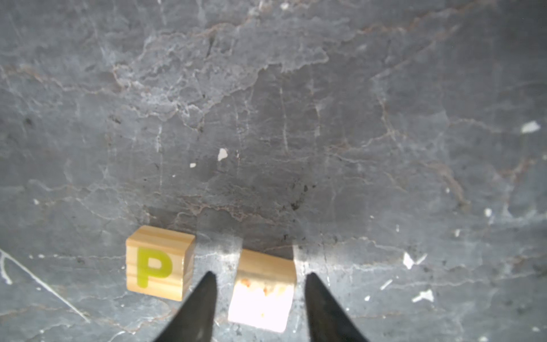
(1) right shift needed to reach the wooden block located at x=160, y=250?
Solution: no
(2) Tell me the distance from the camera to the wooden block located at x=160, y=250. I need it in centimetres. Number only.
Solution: 9
